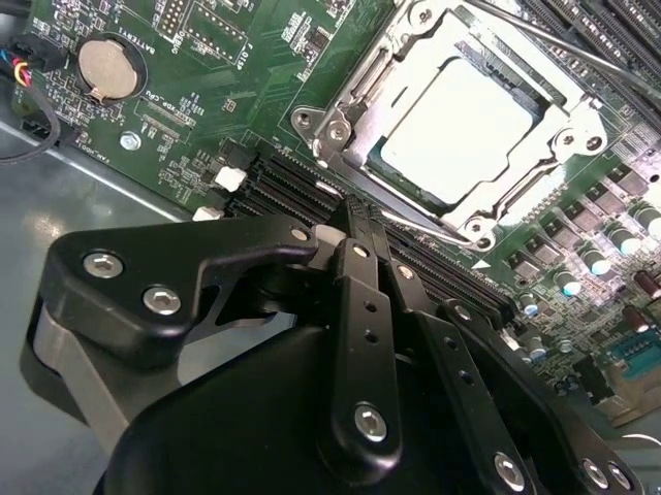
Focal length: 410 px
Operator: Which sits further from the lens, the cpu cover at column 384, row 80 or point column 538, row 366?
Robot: point column 538, row 366
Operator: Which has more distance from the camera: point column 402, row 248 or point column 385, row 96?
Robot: point column 402, row 248
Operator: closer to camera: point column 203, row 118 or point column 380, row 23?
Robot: point column 380, row 23
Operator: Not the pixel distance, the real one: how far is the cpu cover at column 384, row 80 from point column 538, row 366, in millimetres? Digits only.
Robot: 178
